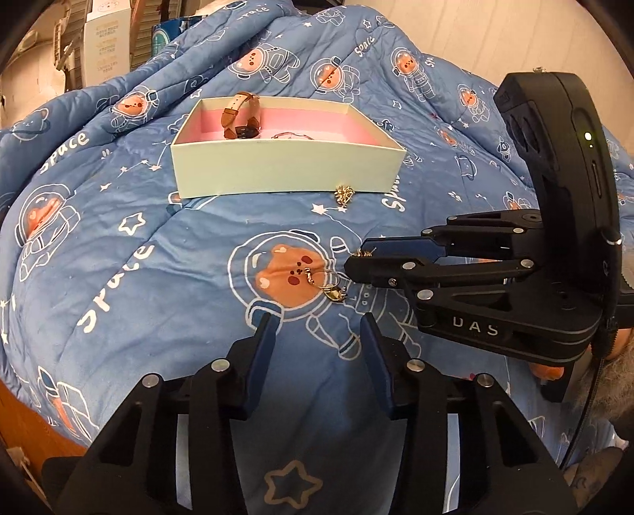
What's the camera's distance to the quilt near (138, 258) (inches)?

I'd estimate 5.0 inches.

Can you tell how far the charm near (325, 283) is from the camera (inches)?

5.8 inches from the camera.

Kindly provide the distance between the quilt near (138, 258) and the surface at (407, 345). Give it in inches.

It's about 6.9 inches.

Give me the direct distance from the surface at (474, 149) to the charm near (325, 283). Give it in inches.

Roughly 21.9 inches.

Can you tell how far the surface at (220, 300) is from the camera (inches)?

Its depth is about 4.9 inches.

